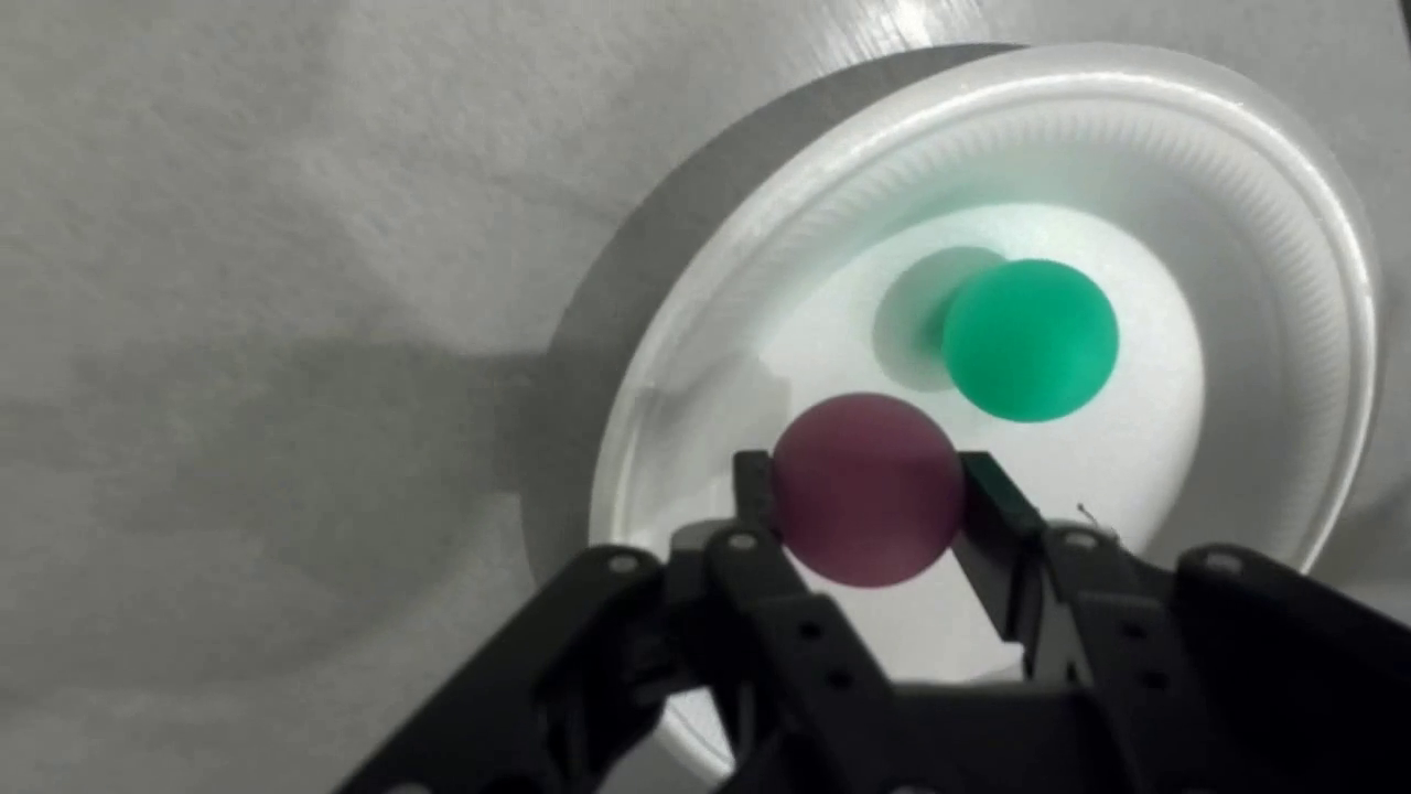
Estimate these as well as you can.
Teleop here, how wide is the teal-green ball at pixel (1031, 341) so I can set the jaws?
Answer: 1.5 in
which one closer to camera, the plate at pixel (1291, 363) or the purple ball at pixel (864, 518)?
Answer: the purple ball
How far into the scene is the teal-green ball at pixel (1031, 341), counting from the camera?
Answer: 7.1 in
